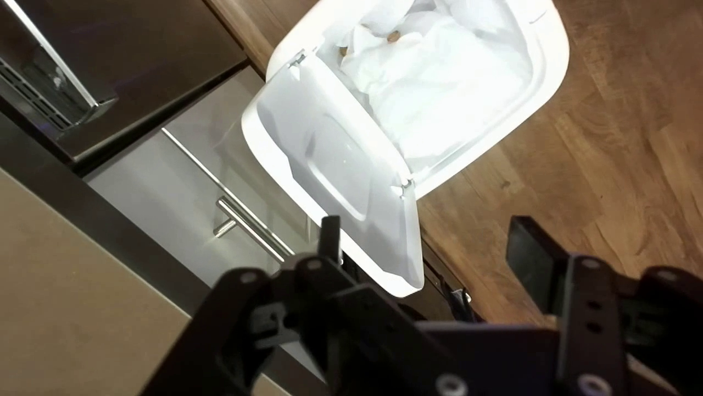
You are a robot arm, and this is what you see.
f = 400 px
Estimate, in the real 3D scene, the distance from the point at 612,73 to the bin located at 552,72.
(A) 85.0 cm
(B) 52.7 cm
(C) 32.6 cm
(D) 137.3 cm
Answer: A
Estimate, in the real 3D scene, the distance from the point at 65,111 to the point at 500,191.
(A) 12.6 cm
(B) 26.9 cm
(C) 123.7 cm
(D) 57.7 cm
Answer: C
Estimate, in the real 3D scene, the distance from the point at 322,33 to the point at 634,83.
(A) 111.6 cm
(B) 53.4 cm
Answer: A
Estimate, in the real 3D scene, the distance from the point at 416,345 to the point at 502,20.
(A) 29.4 cm
(B) 58.8 cm
Answer: B
Which sits in front relative to the camera, the point at 634,83 or the point at 322,33?
(A) the point at 322,33
(B) the point at 634,83
Answer: A
